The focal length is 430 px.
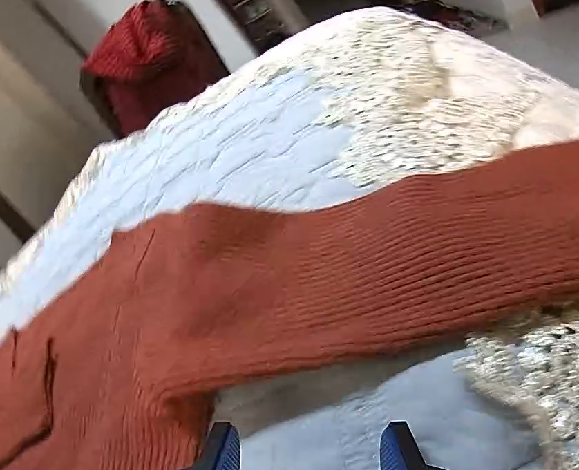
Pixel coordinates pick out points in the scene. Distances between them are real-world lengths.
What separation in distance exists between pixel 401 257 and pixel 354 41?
11.15 inches

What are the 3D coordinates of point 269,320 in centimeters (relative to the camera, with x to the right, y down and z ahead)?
(-0.8, 3.3, 16.2)

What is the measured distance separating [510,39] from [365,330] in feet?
7.296

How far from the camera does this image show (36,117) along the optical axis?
39.10 inches

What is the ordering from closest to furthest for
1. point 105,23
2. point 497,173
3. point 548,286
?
point 548,286
point 497,173
point 105,23

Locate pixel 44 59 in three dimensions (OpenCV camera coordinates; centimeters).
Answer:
(-70.2, -55.2, 102.5)

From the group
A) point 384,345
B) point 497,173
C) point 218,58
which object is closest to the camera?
point 384,345

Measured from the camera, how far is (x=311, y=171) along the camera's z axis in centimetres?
23.9

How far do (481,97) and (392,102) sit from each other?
0.171 ft

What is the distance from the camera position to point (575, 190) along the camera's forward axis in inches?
5.24

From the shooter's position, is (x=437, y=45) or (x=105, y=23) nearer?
(x=437, y=45)

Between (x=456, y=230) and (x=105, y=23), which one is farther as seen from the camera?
(x=105, y=23)

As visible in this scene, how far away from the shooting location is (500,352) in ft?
0.368

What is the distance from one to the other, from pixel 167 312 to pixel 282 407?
7.8 cm

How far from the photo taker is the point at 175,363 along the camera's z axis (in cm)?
16.6

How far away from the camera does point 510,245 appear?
0.419 feet

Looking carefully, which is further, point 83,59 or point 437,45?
point 83,59

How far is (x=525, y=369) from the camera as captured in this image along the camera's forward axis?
104 mm

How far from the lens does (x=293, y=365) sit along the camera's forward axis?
0.463 ft

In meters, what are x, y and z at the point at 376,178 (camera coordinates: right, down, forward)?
(0.041, -0.028, 0.202)

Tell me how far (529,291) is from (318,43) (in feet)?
1.262

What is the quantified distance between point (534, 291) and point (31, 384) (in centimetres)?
32.8

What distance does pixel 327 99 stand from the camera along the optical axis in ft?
0.955
